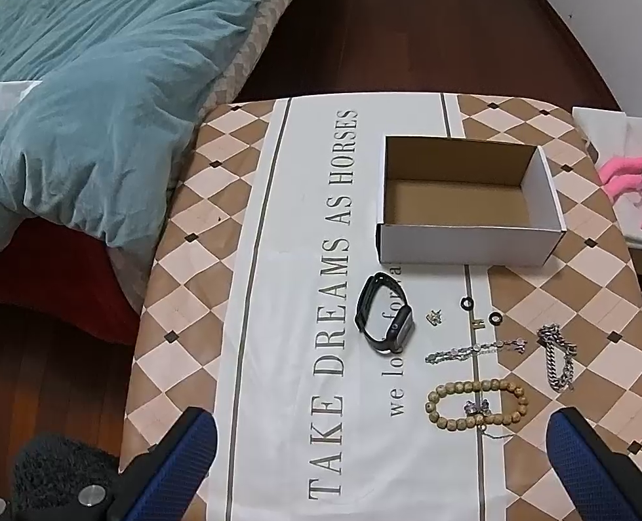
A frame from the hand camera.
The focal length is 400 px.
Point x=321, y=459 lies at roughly 32 cm from the camera.
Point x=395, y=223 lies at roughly 44 cm from the camera.
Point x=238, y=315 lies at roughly 40 cm from the camera.
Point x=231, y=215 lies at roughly 47 cm from the camera.
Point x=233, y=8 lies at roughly 63 cm from the camera.
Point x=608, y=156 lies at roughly 76 cm from the camera.
